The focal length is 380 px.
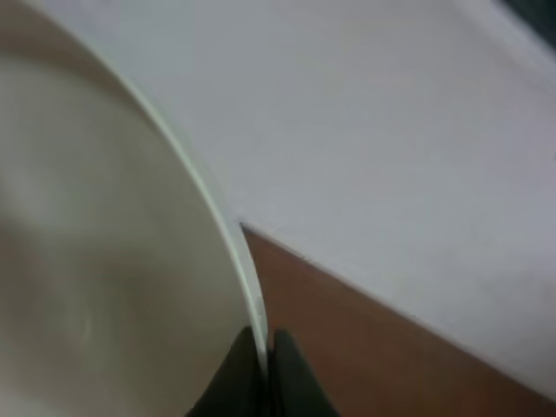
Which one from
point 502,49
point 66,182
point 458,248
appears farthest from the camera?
point 458,248

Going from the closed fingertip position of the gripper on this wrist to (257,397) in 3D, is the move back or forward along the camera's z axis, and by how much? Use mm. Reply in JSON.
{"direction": "back", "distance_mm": 22}

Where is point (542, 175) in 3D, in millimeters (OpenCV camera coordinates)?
(323, -40, 468)

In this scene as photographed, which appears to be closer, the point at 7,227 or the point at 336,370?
the point at 7,227

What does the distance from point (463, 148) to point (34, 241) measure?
462 mm

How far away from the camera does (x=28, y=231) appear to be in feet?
0.366

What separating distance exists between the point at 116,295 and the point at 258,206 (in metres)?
0.423

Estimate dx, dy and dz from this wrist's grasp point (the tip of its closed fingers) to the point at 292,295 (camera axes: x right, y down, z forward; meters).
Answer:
(0.023, 0.088, 0.432)

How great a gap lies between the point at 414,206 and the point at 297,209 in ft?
0.516

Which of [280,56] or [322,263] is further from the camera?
[322,263]

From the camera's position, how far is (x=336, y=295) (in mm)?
584

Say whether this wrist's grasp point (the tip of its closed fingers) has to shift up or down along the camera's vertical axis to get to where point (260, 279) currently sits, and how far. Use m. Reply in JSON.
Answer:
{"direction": "down", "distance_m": 0.062}

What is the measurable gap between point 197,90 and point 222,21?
83 millimetres

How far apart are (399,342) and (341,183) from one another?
0.286m

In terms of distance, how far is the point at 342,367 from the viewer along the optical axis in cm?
49.2

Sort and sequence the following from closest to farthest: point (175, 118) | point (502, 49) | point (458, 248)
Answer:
point (502, 49) → point (175, 118) → point (458, 248)

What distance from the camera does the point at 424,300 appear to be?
62.0cm

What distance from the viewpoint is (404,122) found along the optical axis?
442mm

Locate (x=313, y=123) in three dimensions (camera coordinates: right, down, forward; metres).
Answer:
(0.042, -0.102, 0.452)

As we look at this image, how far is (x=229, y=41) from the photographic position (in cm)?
40.3

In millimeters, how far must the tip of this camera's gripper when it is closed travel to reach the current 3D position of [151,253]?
39

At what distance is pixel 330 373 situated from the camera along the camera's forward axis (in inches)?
18.65

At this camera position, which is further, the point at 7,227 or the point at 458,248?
the point at 458,248

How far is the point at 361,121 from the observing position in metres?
0.445

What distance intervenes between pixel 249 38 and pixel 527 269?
0.505 m

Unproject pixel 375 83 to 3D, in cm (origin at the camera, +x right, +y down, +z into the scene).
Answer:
(10.8, -13.8, 41.9)

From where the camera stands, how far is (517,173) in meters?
0.469
